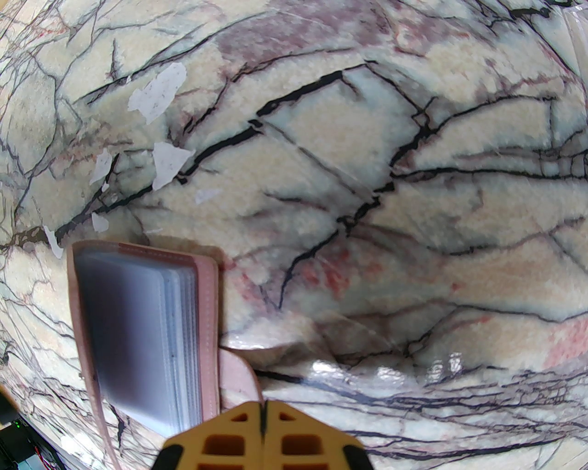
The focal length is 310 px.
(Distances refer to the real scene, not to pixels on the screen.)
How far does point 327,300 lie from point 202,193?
0.226 feet

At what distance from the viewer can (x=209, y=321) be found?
0.424 ft

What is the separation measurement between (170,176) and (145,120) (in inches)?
1.39

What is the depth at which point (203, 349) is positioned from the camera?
0.128 metres

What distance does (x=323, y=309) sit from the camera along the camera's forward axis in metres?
0.119

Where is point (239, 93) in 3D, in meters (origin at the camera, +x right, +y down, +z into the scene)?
(-0.011, -0.061, 0.120)

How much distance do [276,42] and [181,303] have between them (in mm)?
116

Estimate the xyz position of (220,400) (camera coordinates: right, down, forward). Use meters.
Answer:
(-0.023, 0.081, 0.138)

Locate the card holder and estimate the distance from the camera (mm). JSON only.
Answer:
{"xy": [138, 330], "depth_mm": 124}

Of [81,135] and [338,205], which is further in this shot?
[81,135]

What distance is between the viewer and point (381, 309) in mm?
111

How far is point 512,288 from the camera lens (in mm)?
90

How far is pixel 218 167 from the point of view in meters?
0.127

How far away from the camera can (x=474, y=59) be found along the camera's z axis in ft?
0.275

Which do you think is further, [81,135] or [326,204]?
[81,135]

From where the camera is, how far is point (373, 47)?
0.098 m

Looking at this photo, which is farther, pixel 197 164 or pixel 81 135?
pixel 81 135

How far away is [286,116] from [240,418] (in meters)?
0.107
